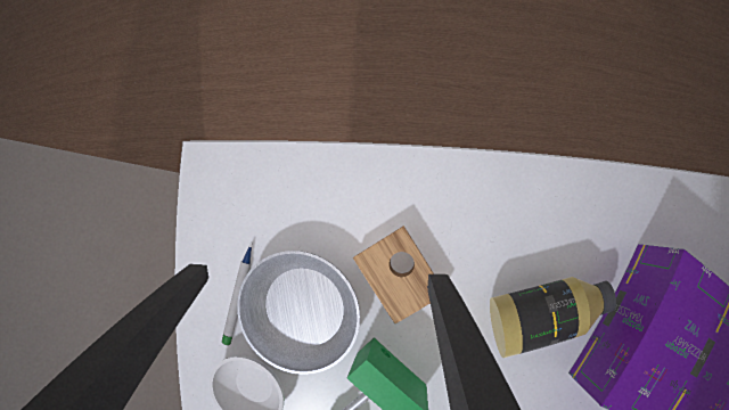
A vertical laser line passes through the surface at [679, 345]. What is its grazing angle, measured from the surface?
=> 90°
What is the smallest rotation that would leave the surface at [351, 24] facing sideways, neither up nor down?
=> 90°
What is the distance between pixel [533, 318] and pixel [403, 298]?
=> 113 mm
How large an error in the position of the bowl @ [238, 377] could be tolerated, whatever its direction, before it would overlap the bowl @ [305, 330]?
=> 9 mm
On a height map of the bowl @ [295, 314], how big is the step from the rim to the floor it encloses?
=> 27 mm
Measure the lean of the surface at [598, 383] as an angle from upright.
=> 0°
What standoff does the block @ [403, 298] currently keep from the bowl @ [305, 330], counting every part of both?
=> 14 mm
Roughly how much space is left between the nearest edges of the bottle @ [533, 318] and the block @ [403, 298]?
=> 42 mm
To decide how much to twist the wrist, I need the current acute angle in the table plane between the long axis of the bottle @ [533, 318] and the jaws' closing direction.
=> 13°
